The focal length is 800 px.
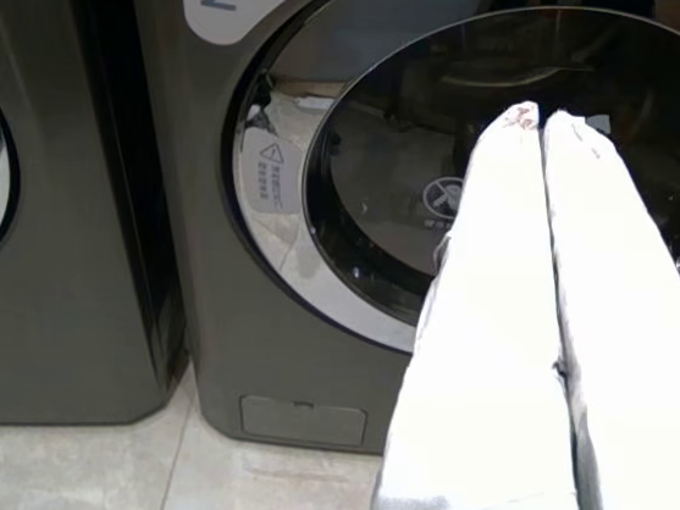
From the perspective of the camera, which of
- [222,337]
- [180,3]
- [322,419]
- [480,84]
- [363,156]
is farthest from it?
[322,419]

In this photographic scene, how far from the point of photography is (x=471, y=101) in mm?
633

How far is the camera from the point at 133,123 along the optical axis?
78.5cm

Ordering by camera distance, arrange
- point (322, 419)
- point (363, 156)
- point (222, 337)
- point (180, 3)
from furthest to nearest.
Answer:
point (322, 419) > point (222, 337) > point (363, 156) > point (180, 3)

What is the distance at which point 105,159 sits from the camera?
0.769 meters

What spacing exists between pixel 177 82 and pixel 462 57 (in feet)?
0.729

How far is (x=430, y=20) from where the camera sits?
1.861 ft

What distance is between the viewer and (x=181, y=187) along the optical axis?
0.755 m

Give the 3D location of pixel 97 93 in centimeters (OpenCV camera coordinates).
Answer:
(-20.2, -13.8, 70.8)

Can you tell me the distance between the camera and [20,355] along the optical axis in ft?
3.317

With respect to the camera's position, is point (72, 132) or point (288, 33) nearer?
point (288, 33)

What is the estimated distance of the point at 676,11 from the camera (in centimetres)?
53.4

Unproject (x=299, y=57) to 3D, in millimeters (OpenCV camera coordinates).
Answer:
(-29, -149, 606)

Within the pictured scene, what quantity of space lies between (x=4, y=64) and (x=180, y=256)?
0.268 metres

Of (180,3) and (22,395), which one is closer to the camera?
(180,3)

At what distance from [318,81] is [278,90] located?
32 mm

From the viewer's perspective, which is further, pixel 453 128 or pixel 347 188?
pixel 347 188

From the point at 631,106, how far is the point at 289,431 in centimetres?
67.8

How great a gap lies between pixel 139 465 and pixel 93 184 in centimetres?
49.8

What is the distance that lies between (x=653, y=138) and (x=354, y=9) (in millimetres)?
277

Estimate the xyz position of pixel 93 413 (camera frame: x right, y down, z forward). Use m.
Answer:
(-0.314, 0.202, 1.127)

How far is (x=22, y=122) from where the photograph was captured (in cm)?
70.5

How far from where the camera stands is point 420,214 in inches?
29.37
